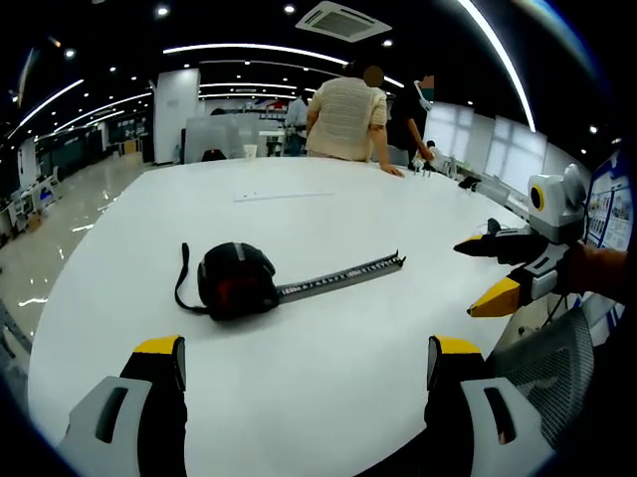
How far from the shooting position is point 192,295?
0.252 m

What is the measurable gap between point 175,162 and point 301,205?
5079 millimetres

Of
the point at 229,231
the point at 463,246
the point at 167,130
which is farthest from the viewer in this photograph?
the point at 167,130

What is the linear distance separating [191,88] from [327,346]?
18.468 ft

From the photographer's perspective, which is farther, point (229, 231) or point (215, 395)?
point (229, 231)

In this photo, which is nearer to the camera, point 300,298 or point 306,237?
point 300,298

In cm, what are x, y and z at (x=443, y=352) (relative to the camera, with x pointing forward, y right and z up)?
(8.0, 6.5, -5.6)

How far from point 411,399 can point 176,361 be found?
22.1cm

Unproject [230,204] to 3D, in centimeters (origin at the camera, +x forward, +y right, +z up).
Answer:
(51.2, -21.7, 9.9)

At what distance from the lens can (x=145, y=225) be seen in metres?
0.384

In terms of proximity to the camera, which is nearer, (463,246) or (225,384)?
(225,384)

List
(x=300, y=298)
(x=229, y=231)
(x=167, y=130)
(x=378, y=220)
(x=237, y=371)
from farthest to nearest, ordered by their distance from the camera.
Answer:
(x=167, y=130) > (x=378, y=220) > (x=229, y=231) > (x=300, y=298) > (x=237, y=371)

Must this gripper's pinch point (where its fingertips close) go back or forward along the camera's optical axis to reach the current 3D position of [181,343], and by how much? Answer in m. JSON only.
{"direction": "back", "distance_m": 0.026}

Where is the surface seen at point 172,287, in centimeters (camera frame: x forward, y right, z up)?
(25.4, -20.8, -6.7)

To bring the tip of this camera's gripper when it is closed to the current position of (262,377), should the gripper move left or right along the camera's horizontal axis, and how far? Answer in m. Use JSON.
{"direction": "left", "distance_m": 0.056}

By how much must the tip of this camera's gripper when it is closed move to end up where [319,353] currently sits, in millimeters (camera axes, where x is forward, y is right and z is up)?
(95, 3, -65)

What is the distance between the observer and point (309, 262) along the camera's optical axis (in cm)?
34.5

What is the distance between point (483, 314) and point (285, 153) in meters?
3.409

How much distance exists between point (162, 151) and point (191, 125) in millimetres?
4263

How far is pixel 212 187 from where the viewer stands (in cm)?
61.3

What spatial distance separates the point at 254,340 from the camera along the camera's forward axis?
214mm

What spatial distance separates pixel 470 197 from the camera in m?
1.118

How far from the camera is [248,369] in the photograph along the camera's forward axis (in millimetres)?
183

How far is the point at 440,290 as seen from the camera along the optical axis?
0.315m

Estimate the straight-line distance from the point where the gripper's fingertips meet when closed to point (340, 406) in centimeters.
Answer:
11.3

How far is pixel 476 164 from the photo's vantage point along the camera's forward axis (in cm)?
412.9

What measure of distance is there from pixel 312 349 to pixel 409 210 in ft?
1.882
